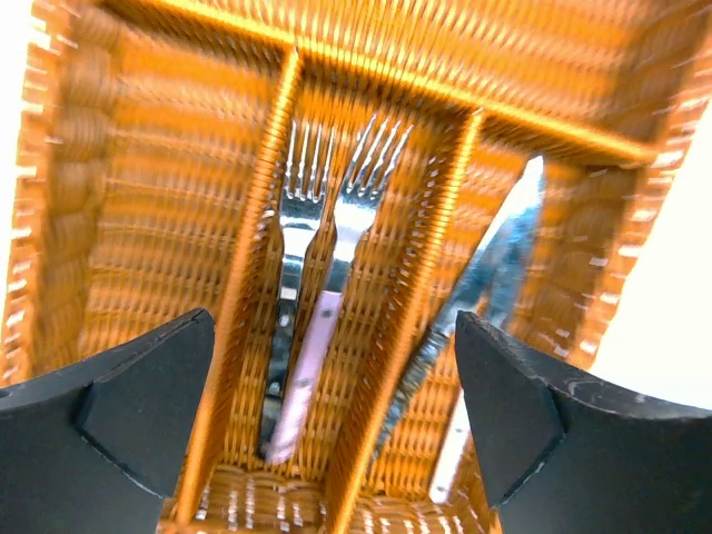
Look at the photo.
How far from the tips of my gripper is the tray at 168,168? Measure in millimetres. 147
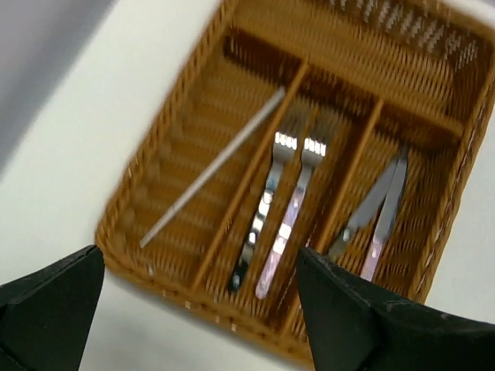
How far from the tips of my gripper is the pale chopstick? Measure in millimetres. 238
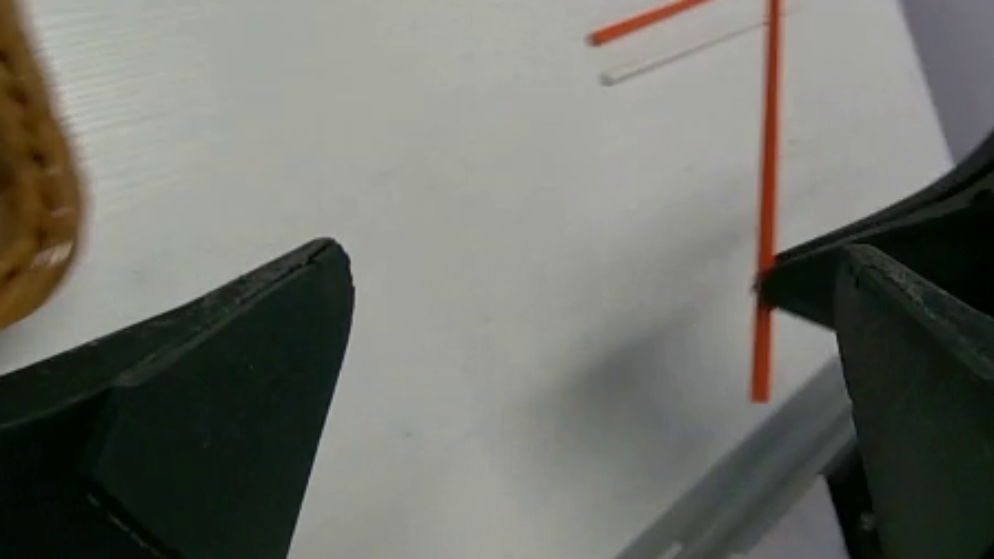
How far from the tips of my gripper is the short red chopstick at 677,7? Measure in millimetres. 403
